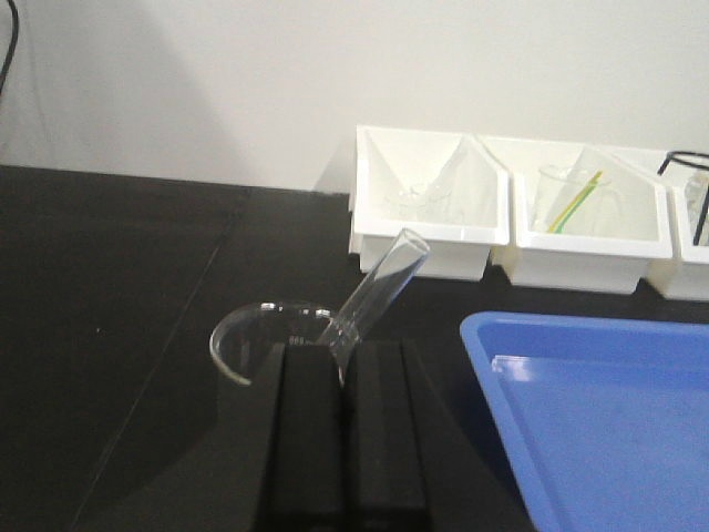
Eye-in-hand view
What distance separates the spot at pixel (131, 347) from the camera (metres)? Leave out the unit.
0.425
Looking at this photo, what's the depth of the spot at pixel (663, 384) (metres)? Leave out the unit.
0.431
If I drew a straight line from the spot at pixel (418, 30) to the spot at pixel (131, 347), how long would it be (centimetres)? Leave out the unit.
54.1
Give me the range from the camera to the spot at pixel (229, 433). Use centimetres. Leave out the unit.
8.2
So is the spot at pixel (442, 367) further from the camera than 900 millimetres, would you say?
no
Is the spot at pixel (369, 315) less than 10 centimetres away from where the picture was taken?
no
